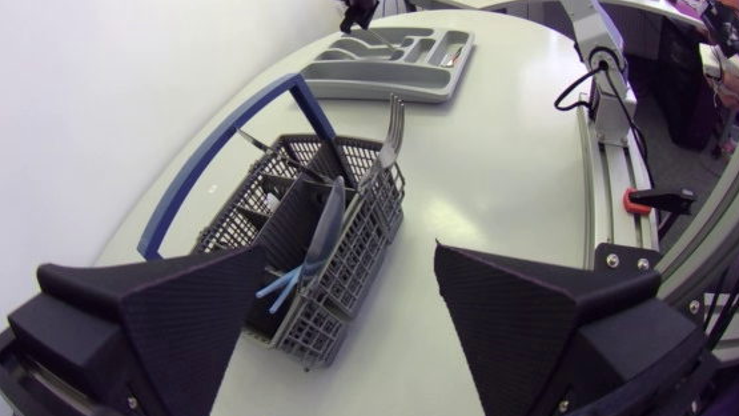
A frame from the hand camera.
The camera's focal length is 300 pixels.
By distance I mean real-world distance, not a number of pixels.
Input: distance between pixel (406, 135) and pixel (257, 156)?
Output: The distance is about 29.3 cm.
Input: Which one is more distant from the lens: pixel (406, 135) or pixel (284, 147)?
Output: Farther: pixel (406, 135)
Input: Ranking pixel (172, 304) and pixel (424, 316) by distance from the camera, which comes out farther?
Output: The farther one is pixel (424, 316).
Input: Looking at this photo, what's the depth of pixel (231, 226)?
Output: It's 32.6 cm away.
Input: Tell me if pixel (494, 202) is nearer to the camera than 69 cm.
Output: yes
Input: Could you estimate how far pixel (257, 156) is from the camera?
Output: 55.8 cm from the camera.
Input: Measure the straight-line distance from pixel (172, 304) to pixel (231, 226).
Output: The distance is about 30.0 cm.
